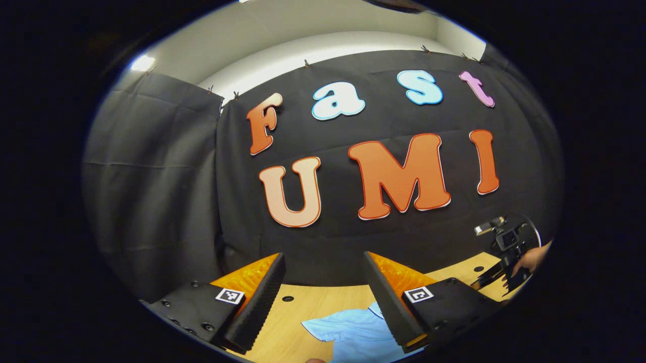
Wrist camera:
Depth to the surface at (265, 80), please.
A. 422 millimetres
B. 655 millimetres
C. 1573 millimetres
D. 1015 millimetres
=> D
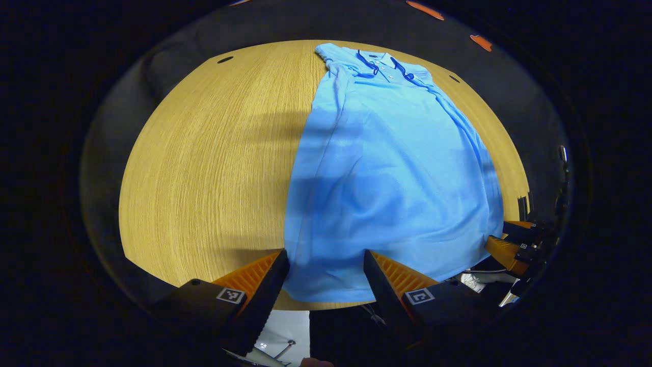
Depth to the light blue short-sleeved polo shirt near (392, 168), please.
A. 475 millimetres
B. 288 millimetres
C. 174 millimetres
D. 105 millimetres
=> C
